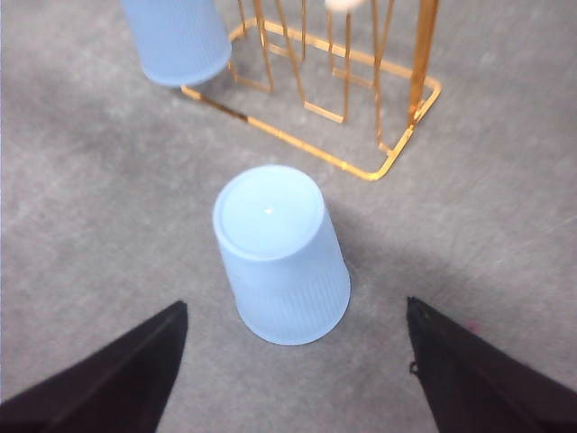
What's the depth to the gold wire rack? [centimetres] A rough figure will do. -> 41 centimeters
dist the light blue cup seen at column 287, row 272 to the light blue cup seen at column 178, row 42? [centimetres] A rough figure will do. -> 23 centimeters
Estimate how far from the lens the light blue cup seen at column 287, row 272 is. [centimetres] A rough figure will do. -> 20 centimeters
